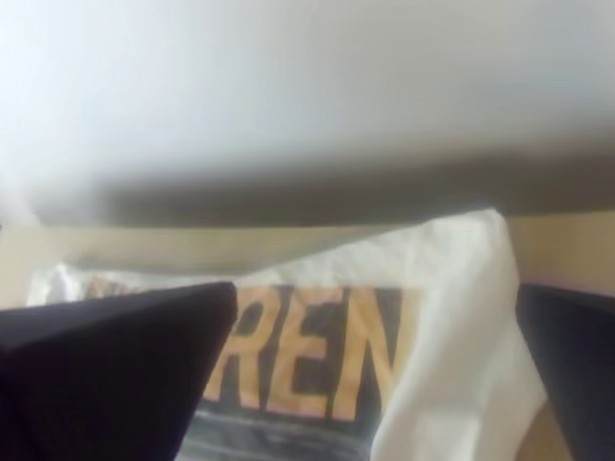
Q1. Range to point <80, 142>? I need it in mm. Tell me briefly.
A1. Measured from the camera, point <80, 142> is 822 mm away.

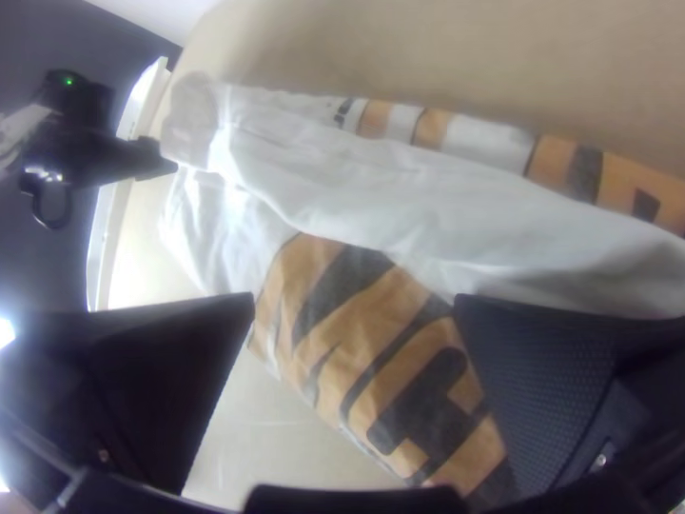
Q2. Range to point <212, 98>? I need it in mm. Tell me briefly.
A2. Measured from the camera, point <212, 98> is 206 mm away.

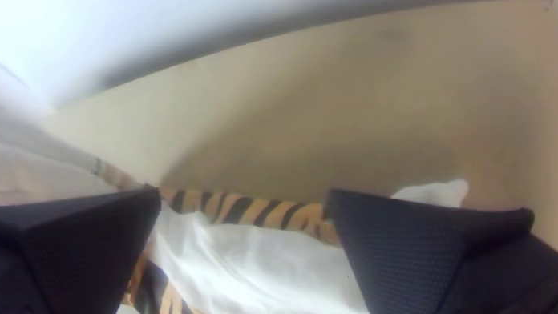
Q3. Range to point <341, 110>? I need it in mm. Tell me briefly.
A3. Measured from the camera, point <341, 110> is 285 mm away.

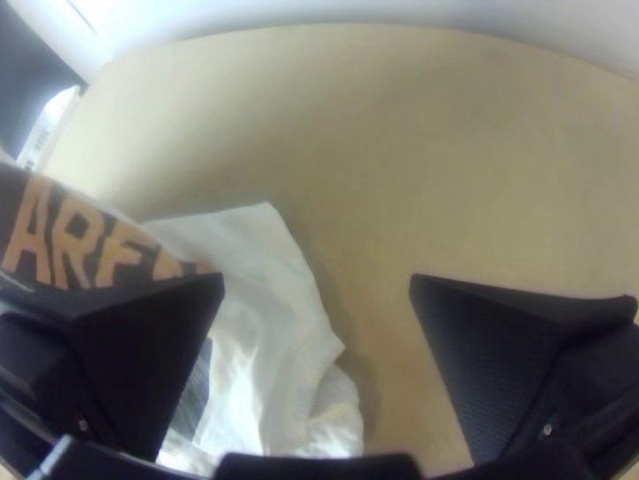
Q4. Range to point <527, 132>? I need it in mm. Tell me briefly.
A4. Measured from the camera, point <527, 132> is 248 mm away.

